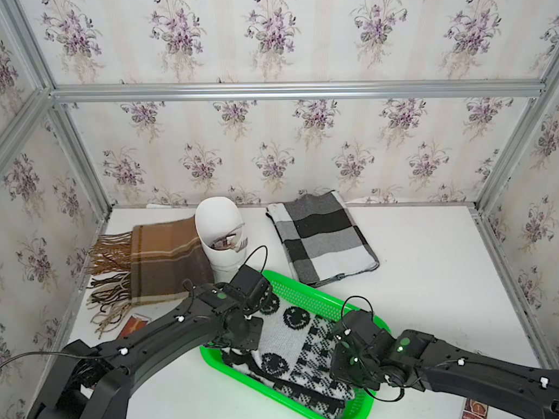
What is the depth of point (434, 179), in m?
1.22
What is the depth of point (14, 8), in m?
0.81
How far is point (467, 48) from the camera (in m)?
0.93
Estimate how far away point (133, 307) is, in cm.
99.1
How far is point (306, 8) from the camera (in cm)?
86.0
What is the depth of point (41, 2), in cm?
82.5
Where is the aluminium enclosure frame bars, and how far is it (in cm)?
(58, 93), 95.5 cm
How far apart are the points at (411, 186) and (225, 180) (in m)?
0.58
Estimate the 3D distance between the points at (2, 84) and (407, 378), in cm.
96.1
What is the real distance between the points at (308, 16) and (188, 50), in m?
0.28
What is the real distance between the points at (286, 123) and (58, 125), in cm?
58.2
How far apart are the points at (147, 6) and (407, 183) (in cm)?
84.1
